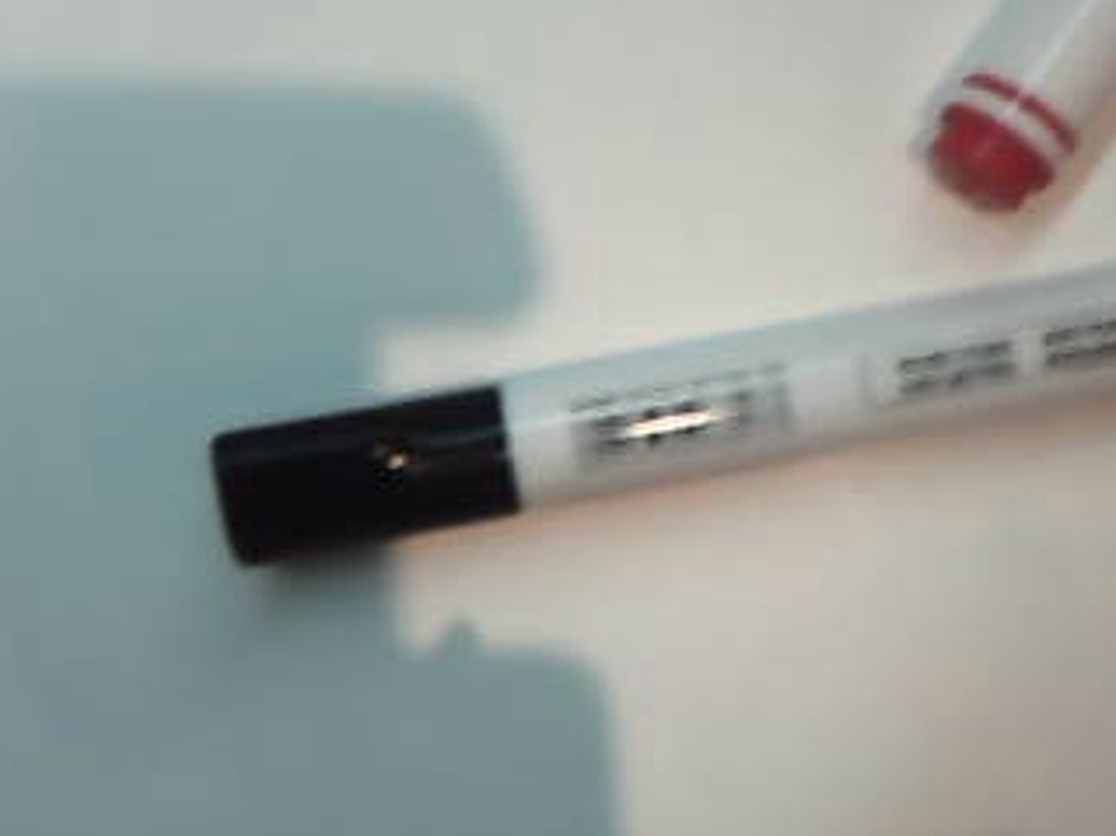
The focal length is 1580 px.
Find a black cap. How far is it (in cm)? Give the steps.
Position in the image: (355, 477)
Endpoints: (223, 502), (505, 447)
Size in pixels = sqrt((505 - 223)^2 + (502 - 447)^2) = 287 px
True size: about 3.0 cm
Distance from the camera = focal length * true size / size in pixels = 1580 * 3.0 / 287 = 16.5 cm
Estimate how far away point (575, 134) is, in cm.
18.5
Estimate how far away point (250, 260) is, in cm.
18.1
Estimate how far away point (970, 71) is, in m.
0.180
